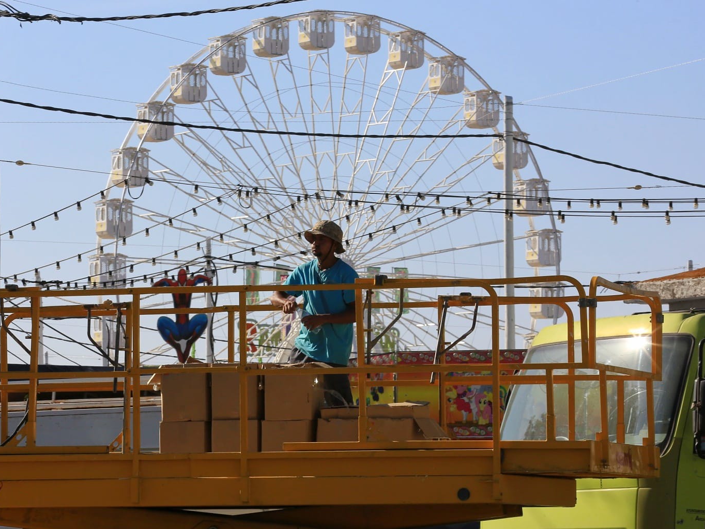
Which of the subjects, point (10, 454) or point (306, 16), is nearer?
point (10, 454)

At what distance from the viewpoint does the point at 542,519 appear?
12.2 meters

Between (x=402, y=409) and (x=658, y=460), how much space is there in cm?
145

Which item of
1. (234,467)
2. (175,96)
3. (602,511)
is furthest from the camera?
(175,96)

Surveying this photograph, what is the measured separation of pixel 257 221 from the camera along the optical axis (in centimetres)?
5796

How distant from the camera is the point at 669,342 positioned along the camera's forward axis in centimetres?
1206

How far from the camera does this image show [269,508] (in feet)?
33.8

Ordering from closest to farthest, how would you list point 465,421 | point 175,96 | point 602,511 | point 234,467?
point 234,467
point 602,511
point 465,421
point 175,96

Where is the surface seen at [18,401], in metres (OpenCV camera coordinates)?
(-4.28, 1.76, 25.78)

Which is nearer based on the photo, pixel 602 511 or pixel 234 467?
pixel 234 467

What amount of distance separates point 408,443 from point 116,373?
60.9 inches

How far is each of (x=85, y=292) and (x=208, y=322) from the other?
4345 centimetres

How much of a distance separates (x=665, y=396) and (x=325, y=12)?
49334 millimetres

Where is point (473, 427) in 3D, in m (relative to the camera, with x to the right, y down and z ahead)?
(2.66, 3.60, 44.33)

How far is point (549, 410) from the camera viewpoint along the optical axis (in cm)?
938

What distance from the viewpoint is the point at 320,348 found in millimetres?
12421

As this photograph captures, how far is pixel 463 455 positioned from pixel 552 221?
57.8m

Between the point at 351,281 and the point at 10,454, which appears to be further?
the point at 351,281

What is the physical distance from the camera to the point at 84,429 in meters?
23.8

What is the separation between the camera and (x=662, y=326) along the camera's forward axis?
11.8 metres

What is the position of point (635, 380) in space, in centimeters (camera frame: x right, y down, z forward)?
(159, 65, 1133)

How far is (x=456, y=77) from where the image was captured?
6245 cm

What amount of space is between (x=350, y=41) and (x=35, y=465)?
52.3 meters
